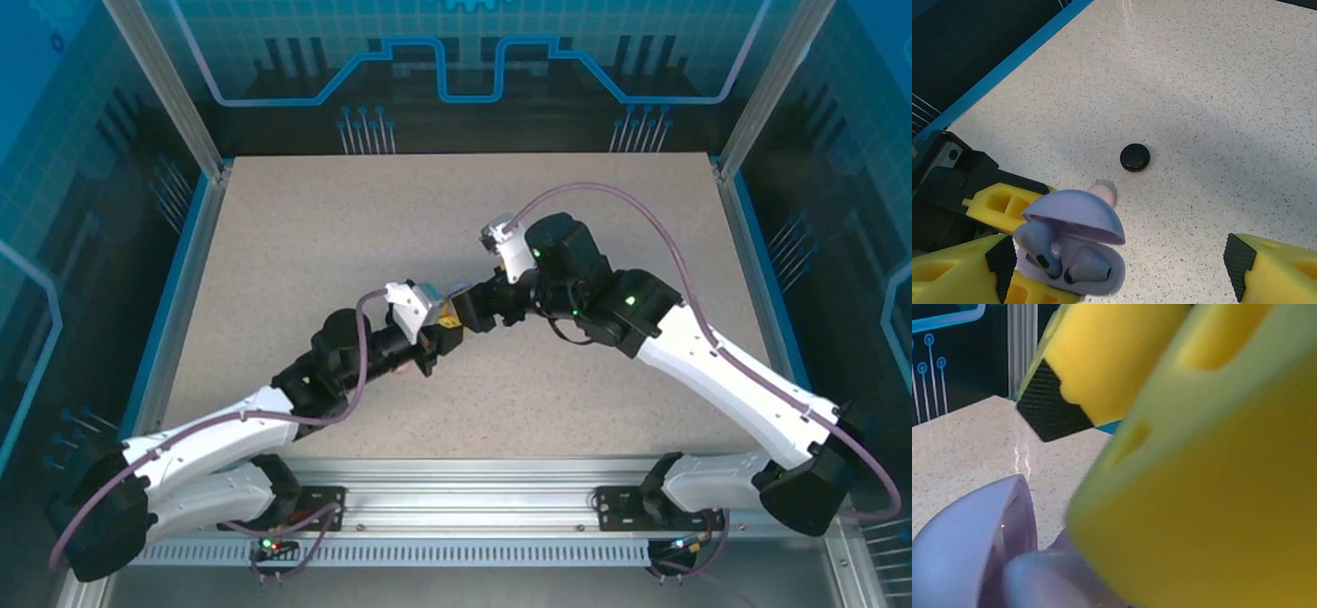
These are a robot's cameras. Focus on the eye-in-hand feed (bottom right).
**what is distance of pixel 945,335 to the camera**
I'd say 73.8 centimeters.

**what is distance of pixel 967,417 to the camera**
I'd say 77.9 centimeters.

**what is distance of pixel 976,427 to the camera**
I'd say 74.5 centimeters.

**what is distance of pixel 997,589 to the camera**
I'd say 6.5 centimeters.

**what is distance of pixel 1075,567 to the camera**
I'd say 6.5 centimeters.

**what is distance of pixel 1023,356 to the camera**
I'd say 87.3 centimeters.

